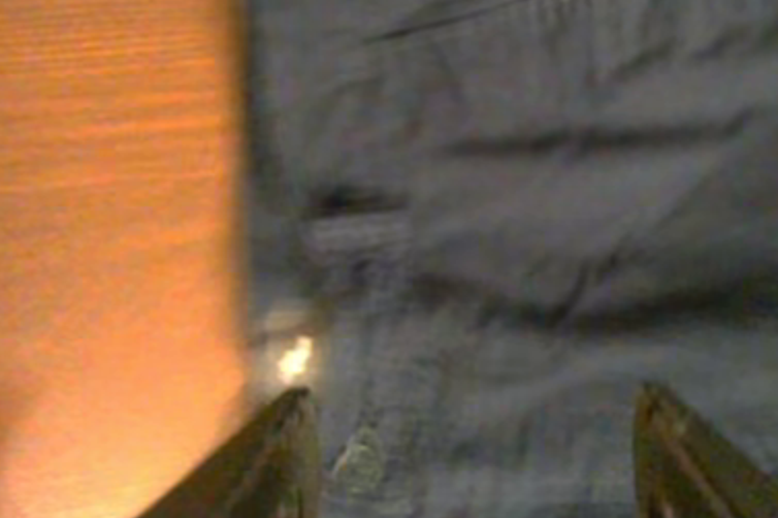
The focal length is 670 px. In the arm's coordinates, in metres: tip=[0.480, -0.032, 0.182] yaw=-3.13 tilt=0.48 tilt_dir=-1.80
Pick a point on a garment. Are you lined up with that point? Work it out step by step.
Garment: pixel (696, 116)
Going straight down, the gripper lands at: (424, 268)
Gap right in the picture ~ 0.122 m
Gap up in the picture ~ 0.067 m
Picture right, in the arm's axes = (cos(yaw), sin(yaw)) = (cos(-3.13), sin(-3.13)) = (-1.000, -0.012)
Picture up, in the arm's axes = (-sin(yaw), cos(yaw)) = (0.012, -1.000)
Move = gap right * picture right + gap up * picture up = 0.122 * (-1.000, -0.012) + 0.067 * (0.012, -1.000) = (-0.121, -0.068) m
Target = tip + move = (0.480, -0.032) + (-0.121, -0.068) = (0.359, -0.100) m
Distance to move = sqrt((-0.121)**2 + (-0.068)**2) = 0.139 m
Lined up (within 0.02 m)? 0.139 >= 0.02, so no
